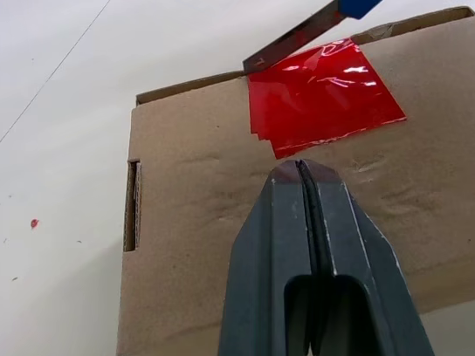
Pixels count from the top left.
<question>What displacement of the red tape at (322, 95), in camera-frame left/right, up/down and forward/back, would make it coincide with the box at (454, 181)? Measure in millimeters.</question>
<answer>34 millimetres to the right, then 29 millimetres down, then 31 millimetres back</answer>
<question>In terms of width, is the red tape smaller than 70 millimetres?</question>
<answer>yes</answer>
